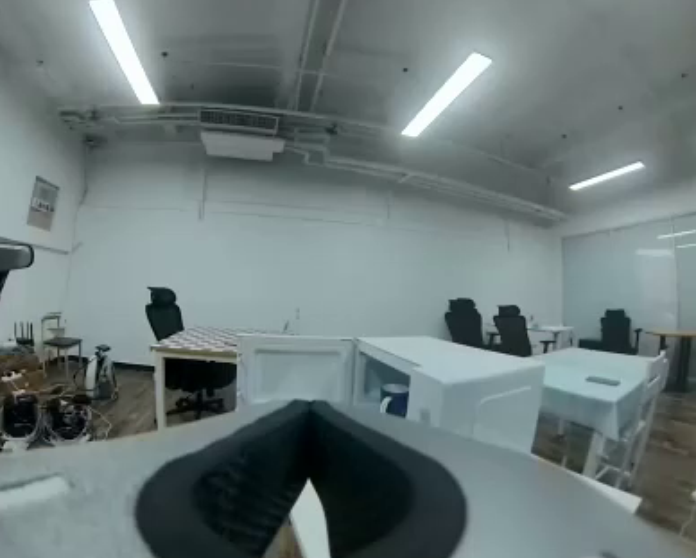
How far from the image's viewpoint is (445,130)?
4.040 m

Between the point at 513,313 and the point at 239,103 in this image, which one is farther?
the point at 513,313

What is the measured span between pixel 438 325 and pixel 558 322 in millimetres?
3301

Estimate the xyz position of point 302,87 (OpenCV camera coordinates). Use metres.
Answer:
(-0.507, -2.375, 2.862)

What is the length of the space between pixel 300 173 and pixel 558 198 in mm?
5601

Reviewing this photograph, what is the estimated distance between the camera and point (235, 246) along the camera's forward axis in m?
3.388

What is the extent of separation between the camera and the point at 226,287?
131.44 inches

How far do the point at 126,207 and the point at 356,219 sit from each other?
332.2 cm

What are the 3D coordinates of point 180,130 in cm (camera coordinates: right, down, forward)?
(-233.1, -212.8, 306.3)

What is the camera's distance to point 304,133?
10.184ft

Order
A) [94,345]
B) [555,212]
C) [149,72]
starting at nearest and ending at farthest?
[149,72] < [94,345] < [555,212]

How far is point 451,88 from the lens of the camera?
1949mm

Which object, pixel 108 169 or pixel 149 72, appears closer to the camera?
pixel 149 72

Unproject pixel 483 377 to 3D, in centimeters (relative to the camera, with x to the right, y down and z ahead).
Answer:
(25.5, 18.3, 47.5)

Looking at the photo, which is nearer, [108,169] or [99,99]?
[99,99]

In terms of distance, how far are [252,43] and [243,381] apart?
3037 millimetres

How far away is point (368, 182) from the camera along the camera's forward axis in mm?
4023

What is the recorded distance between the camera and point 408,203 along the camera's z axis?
4.212 metres

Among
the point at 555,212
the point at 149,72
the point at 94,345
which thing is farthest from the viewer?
the point at 555,212

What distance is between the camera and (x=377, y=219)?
403.2cm

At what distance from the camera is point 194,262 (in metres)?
3.213

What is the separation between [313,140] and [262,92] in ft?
2.924

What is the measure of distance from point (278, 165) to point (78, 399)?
372.0 centimetres
